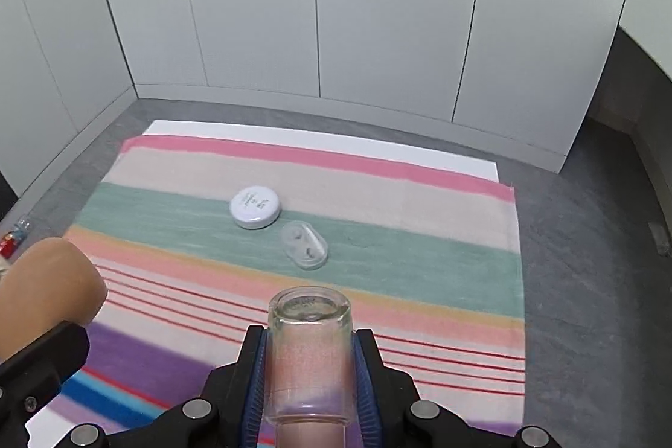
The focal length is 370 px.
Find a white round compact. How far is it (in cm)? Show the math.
Location: (254, 208)
Opposite edges: (233, 218), (277, 196)
Size in the image = √((277 − 233)² + (218 − 196)²) = 49 px
True size ≈ 5.6 cm
Depth = focal length × true size / size in the image = 370 × 5.6 / 49 = 42.3 cm
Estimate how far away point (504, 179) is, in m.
1.10
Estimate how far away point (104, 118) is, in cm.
139.5
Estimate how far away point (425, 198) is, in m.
0.43
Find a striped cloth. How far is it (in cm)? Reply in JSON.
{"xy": [425, 256], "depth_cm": 38.4}
